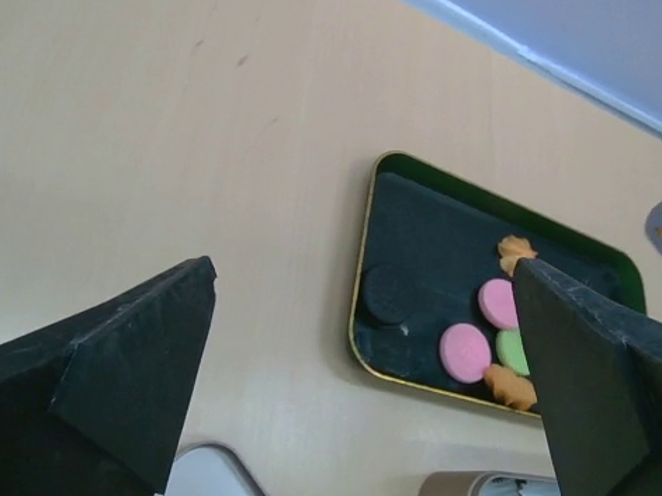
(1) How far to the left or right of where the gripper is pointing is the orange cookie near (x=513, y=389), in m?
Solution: Right: 0.101 meters.
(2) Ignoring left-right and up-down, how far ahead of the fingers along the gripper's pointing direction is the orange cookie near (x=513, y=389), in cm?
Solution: Approx. 6.8 centimeters.
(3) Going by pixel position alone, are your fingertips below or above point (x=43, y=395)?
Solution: Above.
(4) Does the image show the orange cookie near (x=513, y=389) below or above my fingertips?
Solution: Below.
